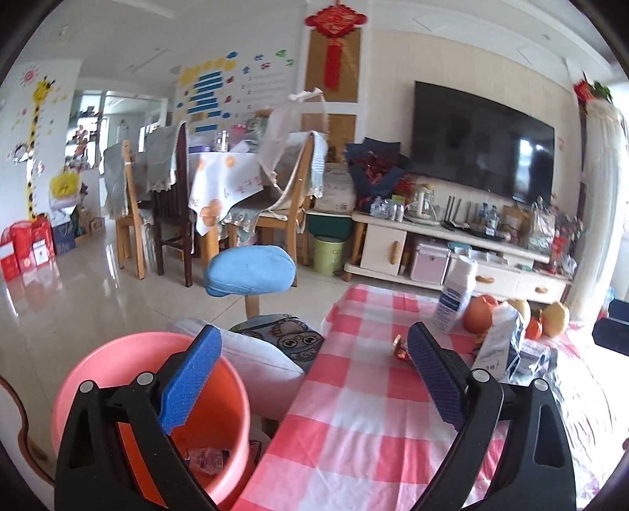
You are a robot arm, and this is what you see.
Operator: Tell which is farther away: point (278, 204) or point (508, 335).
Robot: Point (278, 204)
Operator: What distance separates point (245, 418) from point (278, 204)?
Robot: 1.25 m
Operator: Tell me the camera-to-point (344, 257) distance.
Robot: 1.63 m
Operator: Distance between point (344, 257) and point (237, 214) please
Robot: 0.75 m
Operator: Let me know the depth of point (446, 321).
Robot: 0.37 m
